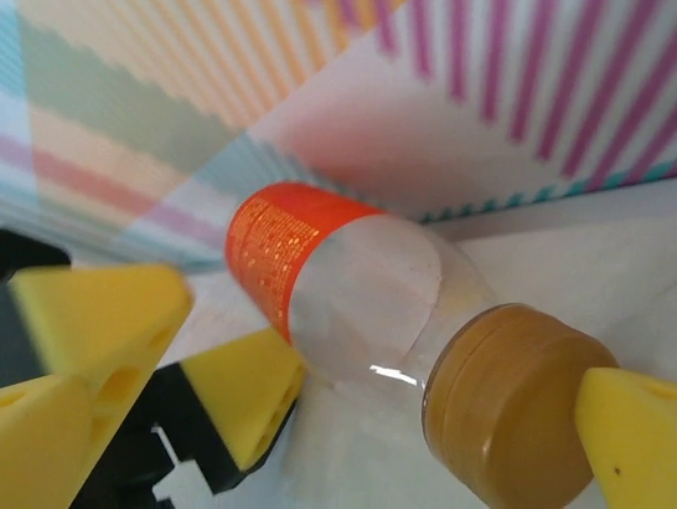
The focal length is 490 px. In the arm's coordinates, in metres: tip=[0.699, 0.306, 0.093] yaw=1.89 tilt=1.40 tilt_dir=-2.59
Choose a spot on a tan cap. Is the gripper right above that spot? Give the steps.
Tan cap: at (510, 404)
Spot straight below the gripper: (423, 427)
Offset right in the picture: about 0.022 m
Offset up in the picture: about -0.004 m
Picture right, in the arm's axes = (cos(yaw), sin(yaw)) = (cos(1.89), sin(1.89)) = (-0.314, 0.949)
Picture up, in the arm's axes = (-sin(yaw), cos(yaw)) = (-0.949, -0.314)
Move = offset right * picture right + offset up * picture up = 0.022 * (-0.314, 0.949) + (-0.004) * (-0.949, -0.314) = (-0.003, 0.022) m
Goal = tip + move = (0.699, 0.306) + (-0.003, 0.022) = (0.696, 0.328) m
Length of the move = sqrt((-0.003)^2 + 0.022^2) = 0.022 m
Lined up (within 0.02 m)? 0.022 >= 0.02, so no
